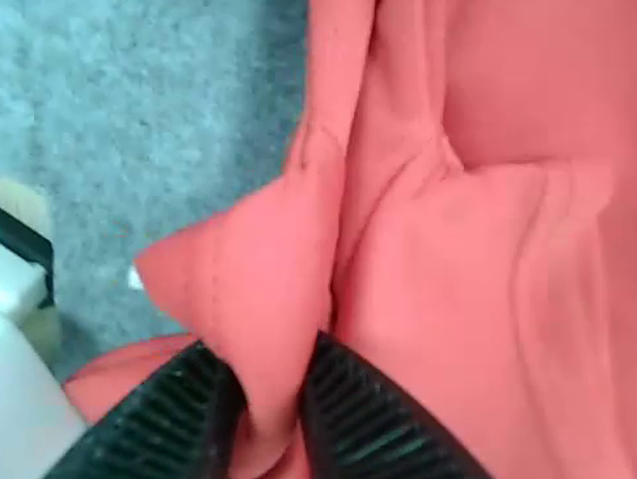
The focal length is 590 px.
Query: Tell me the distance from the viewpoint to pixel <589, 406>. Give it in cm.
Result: approximately 15.5 centimetres
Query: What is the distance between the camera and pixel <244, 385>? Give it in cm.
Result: approximately 11.8 centimetres
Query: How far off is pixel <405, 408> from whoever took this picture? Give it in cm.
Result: approximately 10.0 centimetres
